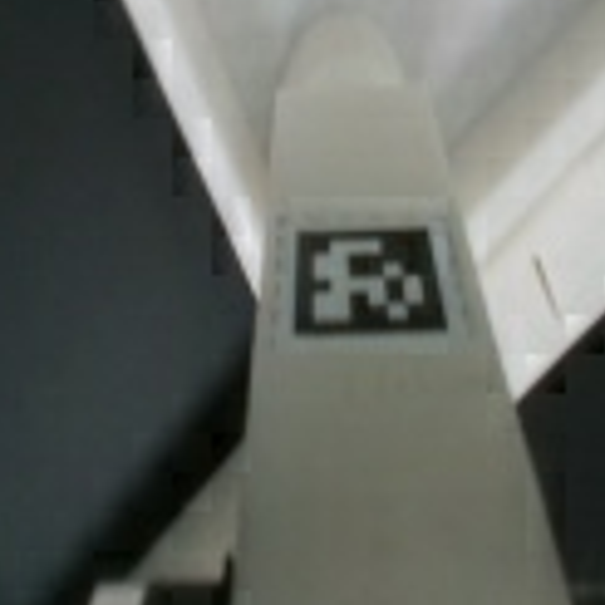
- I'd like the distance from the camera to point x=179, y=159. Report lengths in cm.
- ~19.8cm
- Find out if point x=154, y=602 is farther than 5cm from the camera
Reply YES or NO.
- YES
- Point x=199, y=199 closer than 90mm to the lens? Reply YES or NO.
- NO
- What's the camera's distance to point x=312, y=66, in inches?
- ~6.9in
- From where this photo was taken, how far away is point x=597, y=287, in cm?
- ~17.5cm
